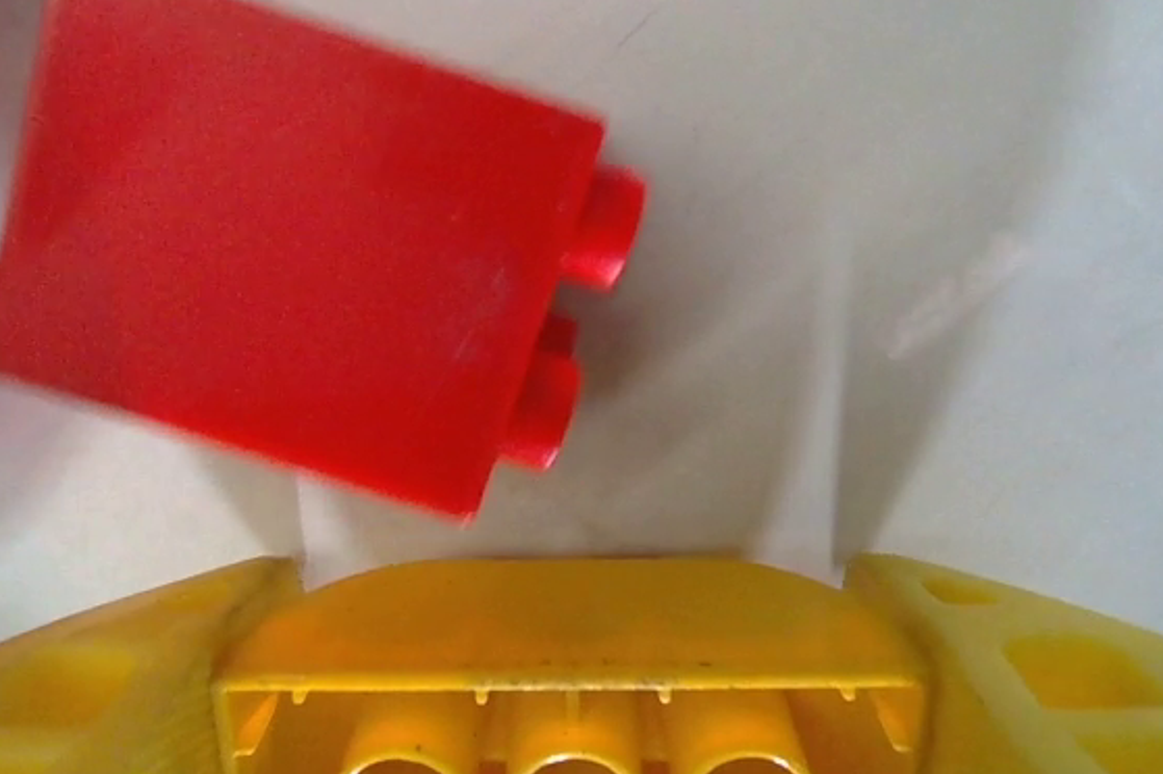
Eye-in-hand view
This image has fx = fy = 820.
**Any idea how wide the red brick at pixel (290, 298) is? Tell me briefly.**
Around 37mm, I'd say.

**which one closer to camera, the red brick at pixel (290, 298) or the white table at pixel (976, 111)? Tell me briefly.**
The red brick, it seems.

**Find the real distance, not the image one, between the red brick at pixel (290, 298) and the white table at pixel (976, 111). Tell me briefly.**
About 70mm apart.

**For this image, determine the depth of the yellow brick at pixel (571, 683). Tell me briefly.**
Looks like 66mm.

